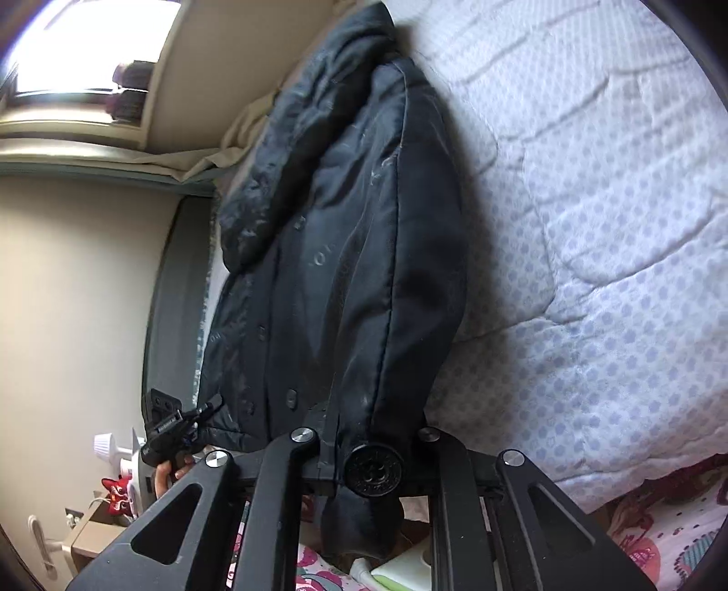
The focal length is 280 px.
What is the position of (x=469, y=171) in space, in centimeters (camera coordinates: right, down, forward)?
(5.3, -6.8, 11.8)

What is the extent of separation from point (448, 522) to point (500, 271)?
0.091 m

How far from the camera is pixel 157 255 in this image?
1.014m

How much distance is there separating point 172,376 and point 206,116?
106.4 cm

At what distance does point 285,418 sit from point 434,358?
6.85 inches

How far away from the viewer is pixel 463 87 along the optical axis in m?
0.122

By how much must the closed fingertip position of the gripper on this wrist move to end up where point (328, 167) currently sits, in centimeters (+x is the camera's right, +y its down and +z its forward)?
(-2.9, -16.3, 9.5)

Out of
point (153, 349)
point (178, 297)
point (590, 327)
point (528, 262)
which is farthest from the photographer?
point (178, 297)

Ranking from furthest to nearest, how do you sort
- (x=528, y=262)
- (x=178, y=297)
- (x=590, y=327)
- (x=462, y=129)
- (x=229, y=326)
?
(x=178, y=297) → (x=229, y=326) → (x=462, y=129) → (x=528, y=262) → (x=590, y=327)

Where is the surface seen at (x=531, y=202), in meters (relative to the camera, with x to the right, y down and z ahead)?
(0.069, -0.044, 0.092)

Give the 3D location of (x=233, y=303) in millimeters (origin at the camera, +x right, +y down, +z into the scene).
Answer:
(-208, -12, 428)

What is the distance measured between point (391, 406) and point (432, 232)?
0.191 ft

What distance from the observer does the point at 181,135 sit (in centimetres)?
86.3

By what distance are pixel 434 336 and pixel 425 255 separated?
0.026m

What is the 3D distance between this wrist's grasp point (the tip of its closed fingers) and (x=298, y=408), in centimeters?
9.4

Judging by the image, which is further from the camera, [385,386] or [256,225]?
[256,225]

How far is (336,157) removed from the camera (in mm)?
211

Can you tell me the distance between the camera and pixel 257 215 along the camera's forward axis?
33.8 centimetres

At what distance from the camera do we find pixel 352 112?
19.5 cm

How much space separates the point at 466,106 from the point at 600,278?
0.122 metres

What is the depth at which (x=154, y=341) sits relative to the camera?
2.942 feet

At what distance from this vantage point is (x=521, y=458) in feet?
0.212

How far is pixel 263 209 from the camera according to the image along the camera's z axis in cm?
31.9

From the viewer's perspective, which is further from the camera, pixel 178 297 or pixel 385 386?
pixel 178 297

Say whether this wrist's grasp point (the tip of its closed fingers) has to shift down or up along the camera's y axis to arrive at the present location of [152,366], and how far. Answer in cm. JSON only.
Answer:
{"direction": "down", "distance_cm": 17.9}

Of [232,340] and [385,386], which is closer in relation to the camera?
[385,386]

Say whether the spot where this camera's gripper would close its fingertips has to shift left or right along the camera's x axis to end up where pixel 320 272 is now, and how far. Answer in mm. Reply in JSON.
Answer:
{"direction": "left", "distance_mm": 28}
